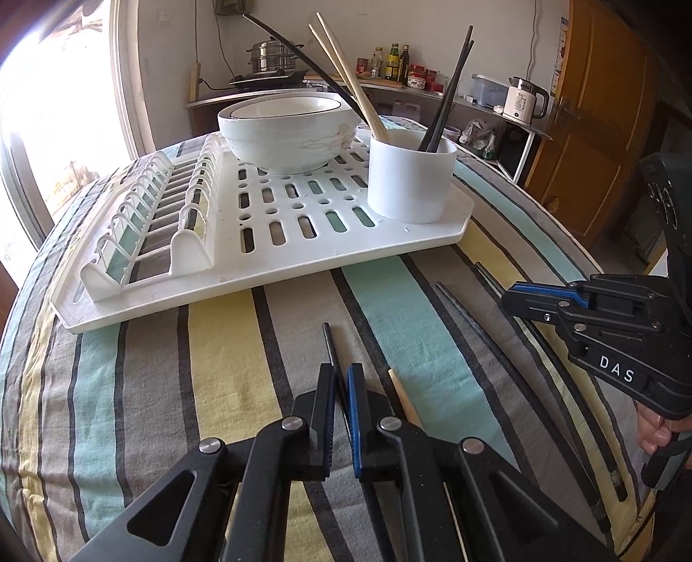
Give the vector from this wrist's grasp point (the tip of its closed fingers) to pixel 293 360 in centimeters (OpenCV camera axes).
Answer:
(-2.6, -0.4, 0.6)

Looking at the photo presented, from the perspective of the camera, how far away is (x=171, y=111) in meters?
0.855

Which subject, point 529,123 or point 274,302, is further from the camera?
point 529,123

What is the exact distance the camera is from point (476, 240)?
21.2 centimetres

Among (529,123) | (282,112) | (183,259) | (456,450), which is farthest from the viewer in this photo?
(529,123)

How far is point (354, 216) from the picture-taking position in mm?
204

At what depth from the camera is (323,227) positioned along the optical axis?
0.193m

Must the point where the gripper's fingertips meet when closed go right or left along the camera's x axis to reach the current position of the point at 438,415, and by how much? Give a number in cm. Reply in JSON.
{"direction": "right", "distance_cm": 4.9}

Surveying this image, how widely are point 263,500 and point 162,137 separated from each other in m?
1.484

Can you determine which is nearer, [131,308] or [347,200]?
[131,308]

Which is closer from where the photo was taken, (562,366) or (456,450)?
(456,450)

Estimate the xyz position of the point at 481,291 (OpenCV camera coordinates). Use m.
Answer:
(0.100, -0.008, 0.174)

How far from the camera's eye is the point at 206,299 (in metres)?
0.156

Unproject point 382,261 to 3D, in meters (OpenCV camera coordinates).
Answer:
(0.028, -0.029, 0.184)

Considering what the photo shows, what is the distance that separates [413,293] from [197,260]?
0.469ft

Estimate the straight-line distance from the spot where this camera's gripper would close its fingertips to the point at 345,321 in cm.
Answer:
3.3

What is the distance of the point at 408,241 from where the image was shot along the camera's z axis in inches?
6.78

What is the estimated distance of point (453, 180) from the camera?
0.948 feet

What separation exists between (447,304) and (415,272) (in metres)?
0.033

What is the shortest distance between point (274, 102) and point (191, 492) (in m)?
0.358

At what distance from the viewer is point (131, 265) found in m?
0.162

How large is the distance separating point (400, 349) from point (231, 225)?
0.522 feet

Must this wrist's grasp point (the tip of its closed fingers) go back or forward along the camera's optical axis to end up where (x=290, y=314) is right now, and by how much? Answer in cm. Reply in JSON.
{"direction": "forward", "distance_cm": 2.3}

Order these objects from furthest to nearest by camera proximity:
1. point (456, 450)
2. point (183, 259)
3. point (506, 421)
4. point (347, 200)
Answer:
point (347, 200) > point (183, 259) > point (506, 421) > point (456, 450)

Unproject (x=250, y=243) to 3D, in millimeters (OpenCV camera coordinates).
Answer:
(-68, -44, 184)

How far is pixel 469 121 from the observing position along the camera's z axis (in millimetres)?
1177

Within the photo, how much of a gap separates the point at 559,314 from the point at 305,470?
0.145m
